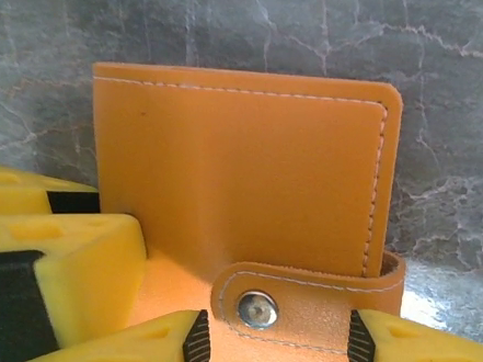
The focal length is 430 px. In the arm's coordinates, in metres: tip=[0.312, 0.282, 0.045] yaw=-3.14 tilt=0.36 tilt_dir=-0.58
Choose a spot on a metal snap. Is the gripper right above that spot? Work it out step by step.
Metal snap: pixel (256, 307)
Spot straight below the gripper: (284, 316)
Gap right in the picture ≈ -0.006 m
Gap up in the picture ≈ 0.002 m
Picture right, in the arm's axes = (cos(yaw), sin(yaw)) = (cos(-3.14), sin(-3.14)) = (-1.000, -0.002)
Picture up, in the arm's axes = (-sin(yaw), cos(yaw)) = (0.002, -1.000)
Move = gap right · picture right + gap up · picture up = -0.006 · (-1.000, -0.002) + 0.002 · (0.002, -1.000) = (0.006, -0.002) m
New position = tip + move = (0.312, 0.282) + (0.006, -0.002) = (0.318, 0.280) m
Distance to move = √(0.006² + (-0.002)²) = 0.006 m
Lined up (within 0.02 m)? 0.006 < 0.02, so yes
